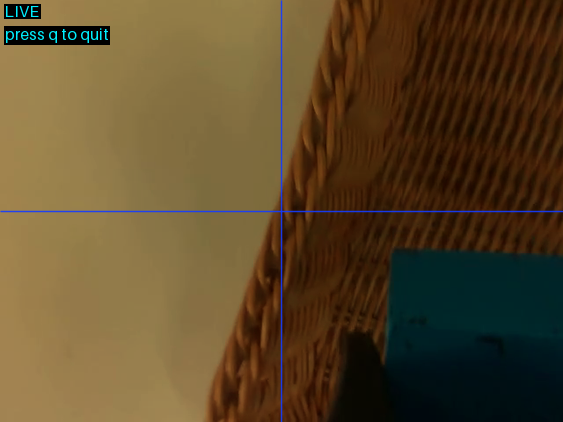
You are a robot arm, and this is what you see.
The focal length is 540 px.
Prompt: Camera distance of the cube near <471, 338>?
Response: 100 millimetres

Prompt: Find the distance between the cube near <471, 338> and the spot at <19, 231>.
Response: 237 millimetres

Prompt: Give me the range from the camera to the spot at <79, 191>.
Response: 266 millimetres

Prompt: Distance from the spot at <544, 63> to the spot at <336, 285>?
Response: 129 millimetres

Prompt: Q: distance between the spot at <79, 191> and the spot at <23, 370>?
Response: 92 millimetres

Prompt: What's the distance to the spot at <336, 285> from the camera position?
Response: 238 millimetres

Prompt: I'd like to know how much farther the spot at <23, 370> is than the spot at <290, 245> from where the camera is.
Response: 73 millimetres

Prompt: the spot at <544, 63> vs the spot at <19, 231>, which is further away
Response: the spot at <19, 231>

